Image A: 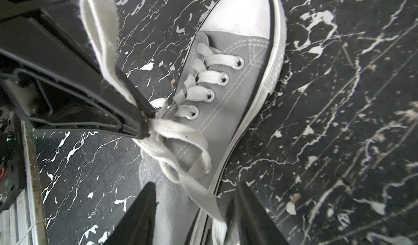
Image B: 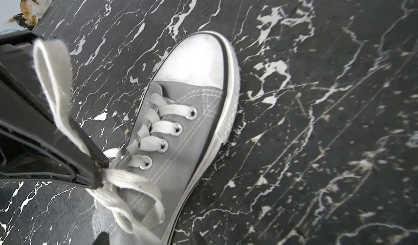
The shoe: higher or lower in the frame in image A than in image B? Higher.
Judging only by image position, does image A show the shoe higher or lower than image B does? Higher.
